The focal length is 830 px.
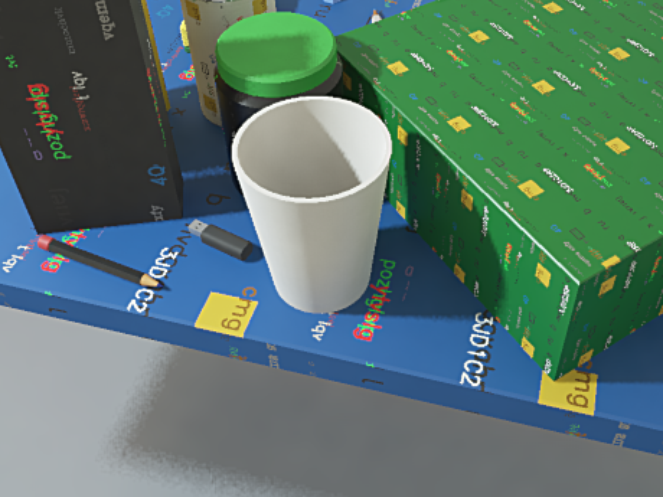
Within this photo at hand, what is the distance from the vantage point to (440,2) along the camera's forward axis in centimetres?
59.3

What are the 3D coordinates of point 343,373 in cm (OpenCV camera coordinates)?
(0.8, 7.6, 51.7)

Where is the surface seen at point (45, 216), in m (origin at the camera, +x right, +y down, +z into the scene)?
(-0.189, -0.022, 0.570)

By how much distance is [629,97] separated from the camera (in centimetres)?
51.3

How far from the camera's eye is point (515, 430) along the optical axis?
117.5 centimetres

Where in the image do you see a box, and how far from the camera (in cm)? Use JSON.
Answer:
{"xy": [587, 146], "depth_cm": 48.4}

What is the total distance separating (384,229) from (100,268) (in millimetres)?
187

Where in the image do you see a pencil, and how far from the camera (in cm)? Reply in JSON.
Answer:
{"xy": [97, 261], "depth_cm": 55.2}

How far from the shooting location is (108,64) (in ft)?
1.589

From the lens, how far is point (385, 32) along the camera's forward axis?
0.570 meters

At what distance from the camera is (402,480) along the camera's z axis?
1.137m

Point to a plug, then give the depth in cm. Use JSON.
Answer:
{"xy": [222, 239], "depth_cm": 55.6}

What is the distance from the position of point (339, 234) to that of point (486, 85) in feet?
0.496

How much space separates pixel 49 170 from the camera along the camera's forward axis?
540 millimetres

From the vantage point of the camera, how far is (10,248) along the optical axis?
57.5 centimetres
